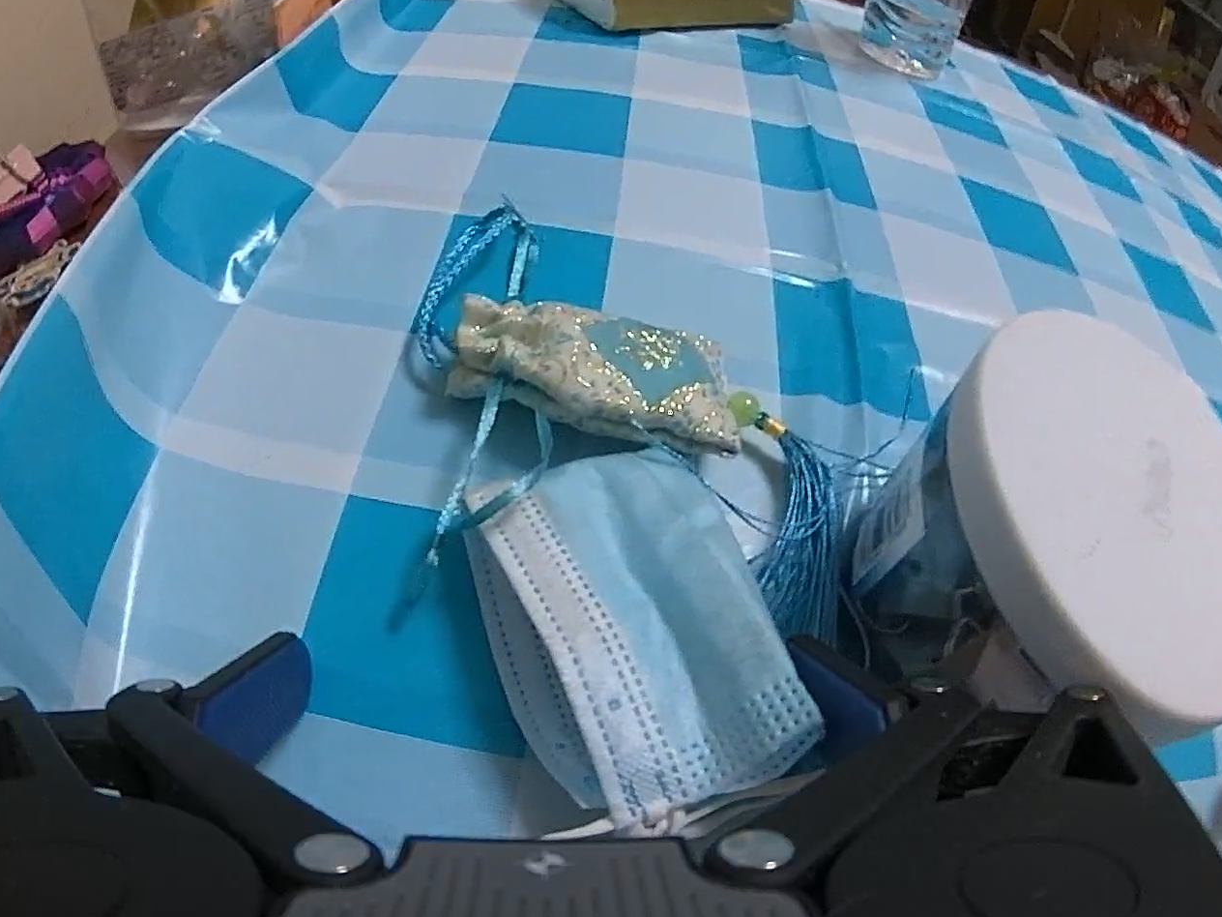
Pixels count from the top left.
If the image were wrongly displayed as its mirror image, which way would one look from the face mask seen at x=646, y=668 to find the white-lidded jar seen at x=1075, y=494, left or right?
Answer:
left
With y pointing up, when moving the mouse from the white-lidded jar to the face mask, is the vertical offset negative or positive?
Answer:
negative
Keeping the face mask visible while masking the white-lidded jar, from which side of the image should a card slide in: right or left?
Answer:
right
